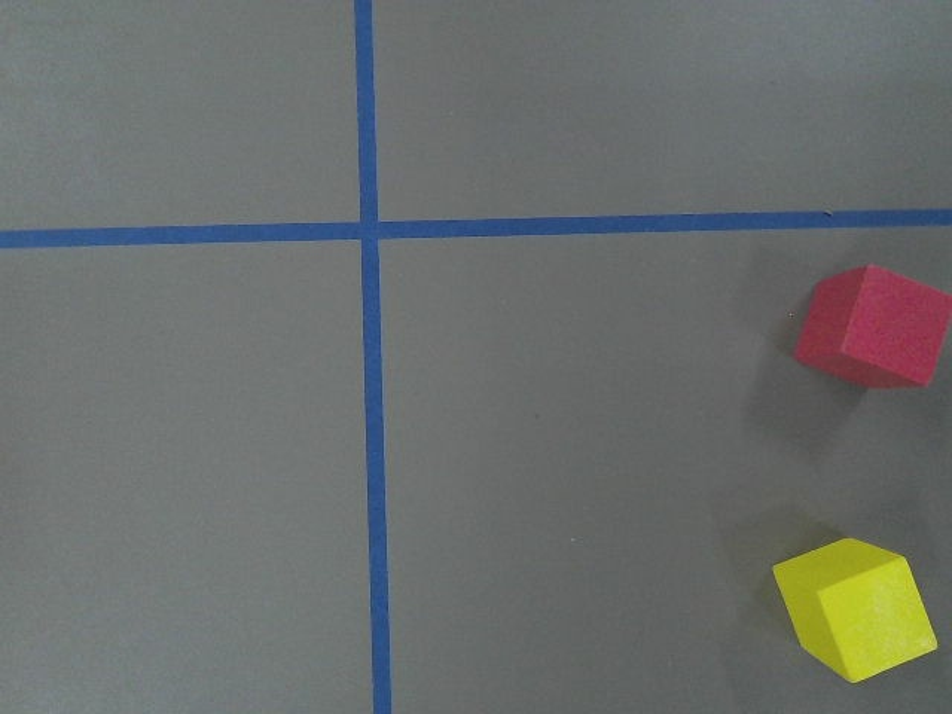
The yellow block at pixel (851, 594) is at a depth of 34.2 cm.
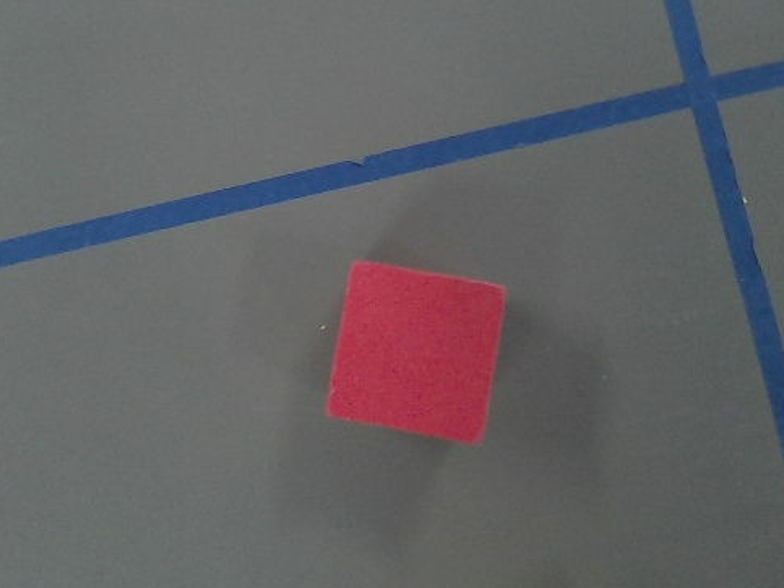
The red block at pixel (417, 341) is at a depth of 23.4 cm.
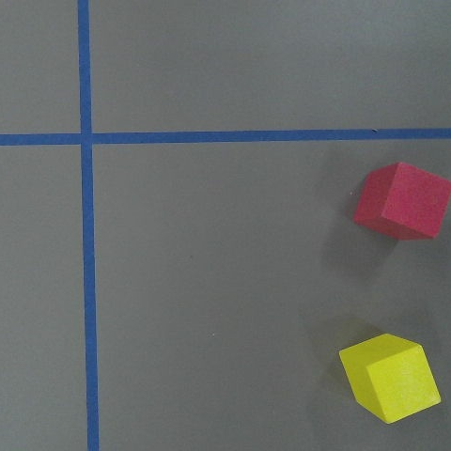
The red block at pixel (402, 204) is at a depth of 35.3 cm.
